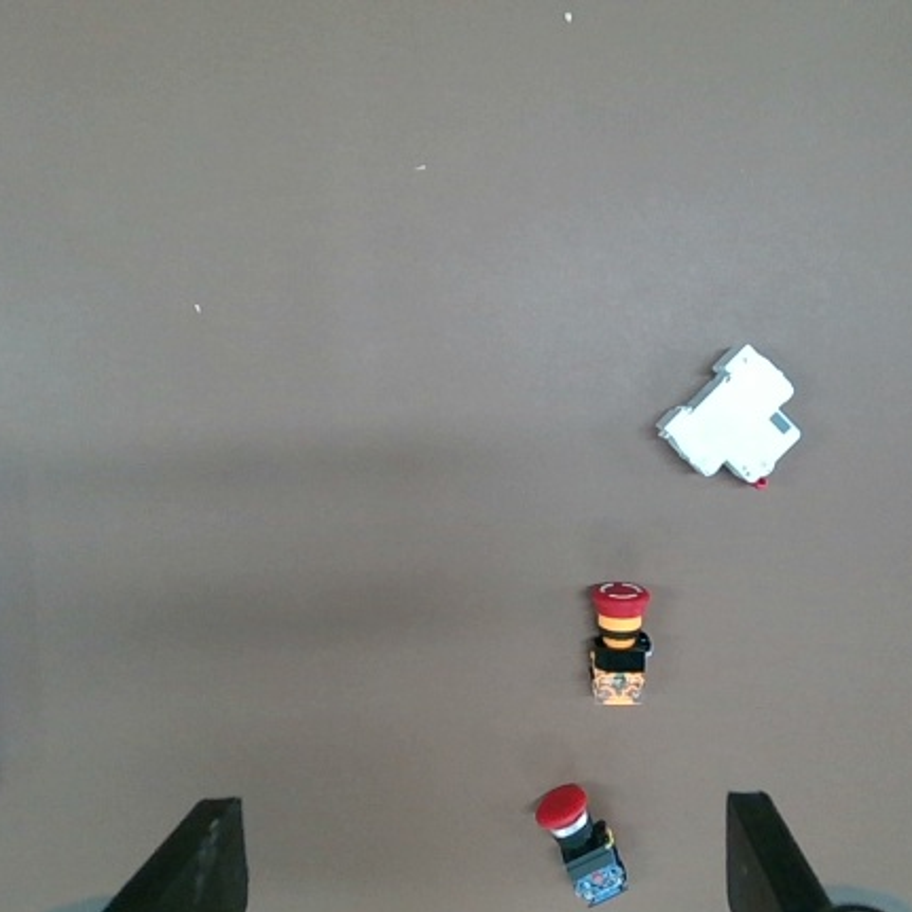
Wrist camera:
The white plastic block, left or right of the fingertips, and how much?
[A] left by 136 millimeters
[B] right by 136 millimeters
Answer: B
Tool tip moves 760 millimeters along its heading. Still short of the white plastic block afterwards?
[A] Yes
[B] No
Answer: B
